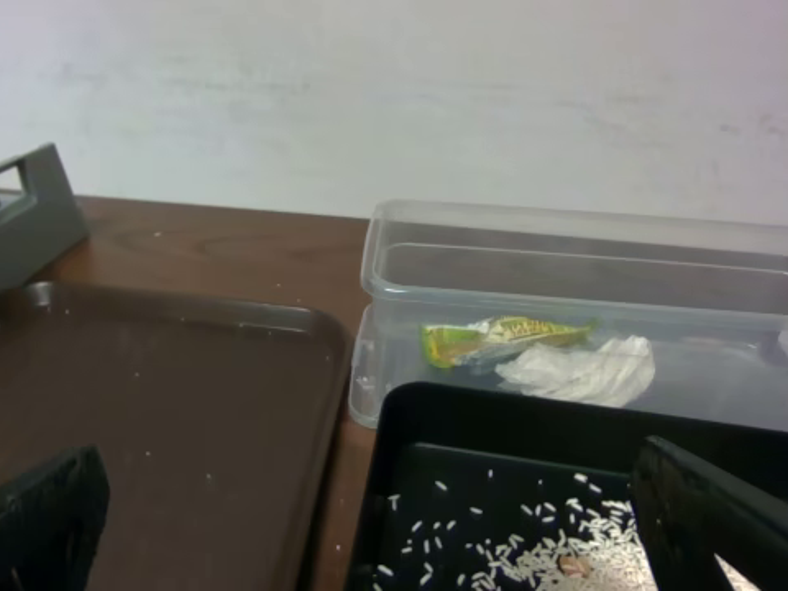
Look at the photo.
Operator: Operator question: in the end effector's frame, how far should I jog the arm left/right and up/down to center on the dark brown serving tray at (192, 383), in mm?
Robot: It's 114 millimeters left and 135 millimeters down in the gripper's frame.
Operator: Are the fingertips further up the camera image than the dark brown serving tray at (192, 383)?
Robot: No.
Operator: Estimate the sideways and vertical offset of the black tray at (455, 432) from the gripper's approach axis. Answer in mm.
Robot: The alignment correction needed for the black tray at (455, 432) in the gripper frame is 57 millimeters right and 136 millimeters down.
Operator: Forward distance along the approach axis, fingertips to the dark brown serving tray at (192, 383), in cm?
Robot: About 23.1 centimeters along the axis.
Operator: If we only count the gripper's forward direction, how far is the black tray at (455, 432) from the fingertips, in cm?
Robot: Roughly 18.2 centimeters.
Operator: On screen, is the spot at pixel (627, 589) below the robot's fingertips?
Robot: Yes.
